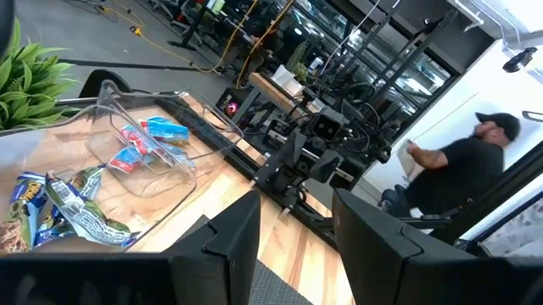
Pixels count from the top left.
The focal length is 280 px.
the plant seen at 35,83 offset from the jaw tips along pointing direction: 7.8in
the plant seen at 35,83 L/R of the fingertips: Left
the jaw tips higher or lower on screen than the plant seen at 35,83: Lower
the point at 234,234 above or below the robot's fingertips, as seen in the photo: Below
